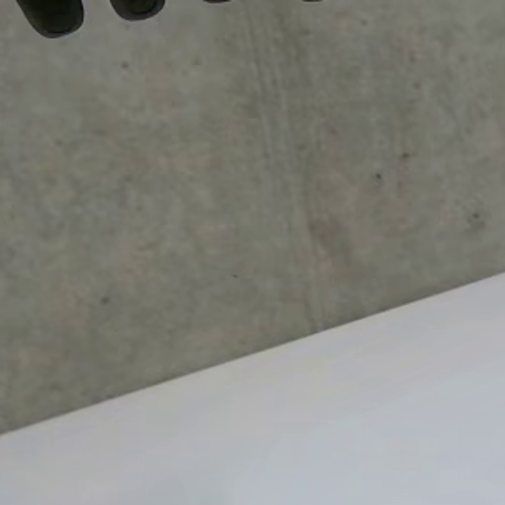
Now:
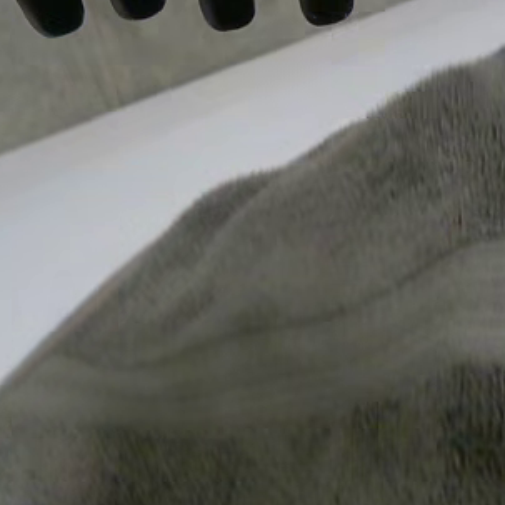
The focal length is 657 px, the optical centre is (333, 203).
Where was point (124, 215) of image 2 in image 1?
[343, 502]
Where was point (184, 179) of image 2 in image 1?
[402, 460]
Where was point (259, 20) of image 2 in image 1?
[465, 250]
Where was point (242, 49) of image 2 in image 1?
[448, 277]
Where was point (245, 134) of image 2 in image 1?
[461, 404]
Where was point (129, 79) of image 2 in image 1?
[335, 301]
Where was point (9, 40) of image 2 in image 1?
[236, 262]
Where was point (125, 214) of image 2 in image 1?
[345, 500]
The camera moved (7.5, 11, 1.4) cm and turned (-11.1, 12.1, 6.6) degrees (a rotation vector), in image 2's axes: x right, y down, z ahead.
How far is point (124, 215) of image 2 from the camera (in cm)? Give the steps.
In image 1: (343, 502)
Lens distortion: small
Without the rotation = (343, 502) rotated by (11.1, -12.1, -6.6) degrees = (232, 367)
Shift in y = 367 − 215 = 152 px
Pixels from centre = 367 − 203 = 164 px
Depth = (focal length × move down − pixels from centre × move ahead) ÷ shift = (657 × 11 − 164 × 1.4) ÷ 152 = (7227 − 229.6) ÷ 152 = 6997.4 ÷ 152 = 46.0 cm
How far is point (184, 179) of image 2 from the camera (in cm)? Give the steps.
In image 1: (402, 460)
Lens distortion: small
Without the rotation = (402, 460) rotated by (11.1, -12.1, -6.6) degrees = (283, 320)
Shift in y = 320 − 179 = 141 px
Pixels from centre = 320 − 203 = 117 px
Depth = (focal length × move down − pixels from centre × move ahead) ÷ shift = (657 × 11 − 117 × 1.4) ÷ 141 = (7227 − 163.8) ÷ 141 = 7063.2 ÷ 141 = 50.1 cm
